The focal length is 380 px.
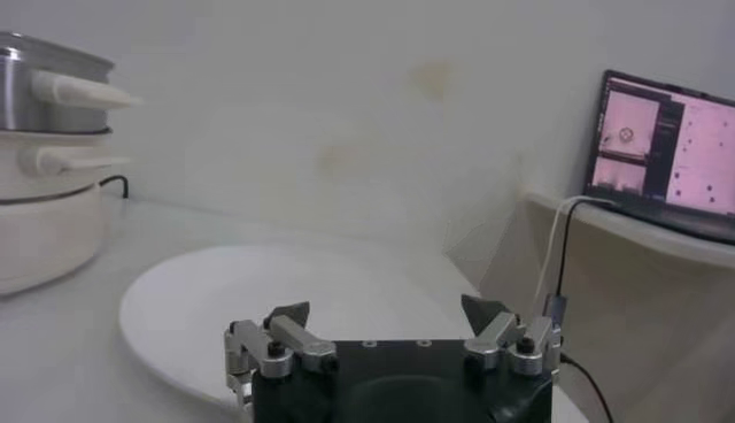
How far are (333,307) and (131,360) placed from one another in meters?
0.198

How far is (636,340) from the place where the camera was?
0.668 metres

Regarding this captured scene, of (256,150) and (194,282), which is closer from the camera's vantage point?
(194,282)

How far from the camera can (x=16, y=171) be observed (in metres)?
0.309

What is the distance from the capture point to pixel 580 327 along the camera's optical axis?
0.671 meters

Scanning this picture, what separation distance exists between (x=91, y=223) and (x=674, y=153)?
3.195 ft

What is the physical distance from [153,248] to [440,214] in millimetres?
496

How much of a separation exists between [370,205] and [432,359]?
23.27 inches

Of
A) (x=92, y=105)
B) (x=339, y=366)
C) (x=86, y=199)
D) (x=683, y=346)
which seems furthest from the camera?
(x=683, y=346)

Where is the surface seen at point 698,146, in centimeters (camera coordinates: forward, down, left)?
(74.7, -14.3, -65.6)

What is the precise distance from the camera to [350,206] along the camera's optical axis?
73.3cm

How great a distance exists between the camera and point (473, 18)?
0.679 meters

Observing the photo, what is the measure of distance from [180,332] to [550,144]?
0.707m

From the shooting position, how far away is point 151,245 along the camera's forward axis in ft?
1.678

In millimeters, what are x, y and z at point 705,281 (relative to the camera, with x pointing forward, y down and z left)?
(621, 104, -556)

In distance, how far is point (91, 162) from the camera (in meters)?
0.332

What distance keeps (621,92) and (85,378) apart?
2.962ft

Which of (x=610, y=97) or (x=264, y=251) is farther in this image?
(x=610, y=97)

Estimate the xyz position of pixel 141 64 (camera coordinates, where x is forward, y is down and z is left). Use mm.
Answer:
(666, -272, 406)

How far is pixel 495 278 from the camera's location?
78.3 cm

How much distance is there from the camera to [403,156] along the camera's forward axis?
28.33 inches

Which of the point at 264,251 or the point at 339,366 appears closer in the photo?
the point at 339,366

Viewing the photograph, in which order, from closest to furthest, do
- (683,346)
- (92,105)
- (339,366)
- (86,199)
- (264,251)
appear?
(339,366), (92,105), (86,199), (264,251), (683,346)
